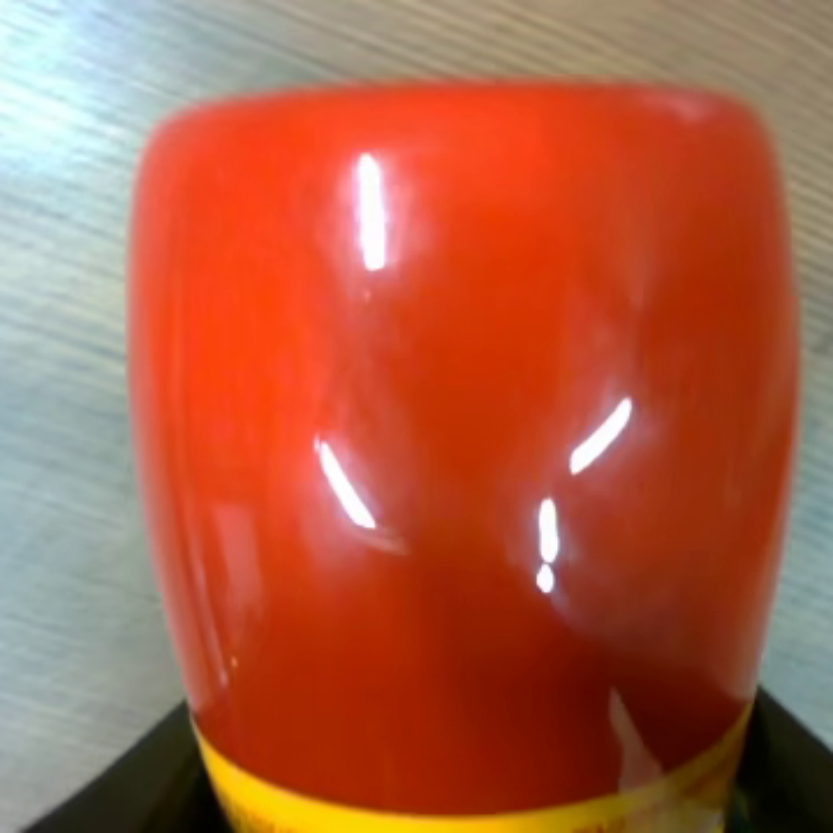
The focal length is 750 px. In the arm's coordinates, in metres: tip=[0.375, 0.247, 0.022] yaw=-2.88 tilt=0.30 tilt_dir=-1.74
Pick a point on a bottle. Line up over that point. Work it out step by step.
Bottle: pixel (466, 311)
Where the gripper would land: (463, 589)
Error right in the image ≈ -0.003 m
Error up in the image ≈ 0.047 m
Image right, in the arm's axes = (cos(yaw), sin(yaw)) = (cos(-2.88), sin(-2.88)) = (-0.966, -0.259)
Image up, in the arm's axes = (-sin(yaw), cos(yaw)) = (0.259, -0.966)
Move = error right × image right + error up × image up = -0.003 × (-0.966, -0.259) + 0.047 × (0.259, -0.966) = (0.015, -0.045) m
Goal = tip + move = (0.375, 0.247) + (0.015, -0.045) = (0.390, 0.202) m
Length of the move = √(0.015² + (-0.045)²) = 0.047 m
Lined up already (within 0.02 m)? 0.047 ≥ 0.02, so no
